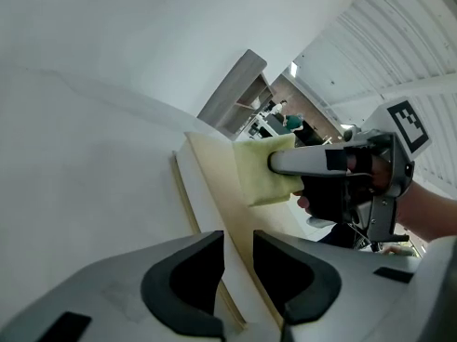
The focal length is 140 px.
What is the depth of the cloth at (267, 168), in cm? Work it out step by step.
True size ≈ 7.1 cm
Opposite edges: (263, 139), (273, 202)
Size in pixels = sqrt((273 - 263)^2 + (202 - 139)^2) = 64 px
Distance = focal length * true size / size in pixels = 140 * 7.1 / 64 = 15.5 cm
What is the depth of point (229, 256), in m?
0.110
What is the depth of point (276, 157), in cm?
14.9
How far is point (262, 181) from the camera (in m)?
0.151
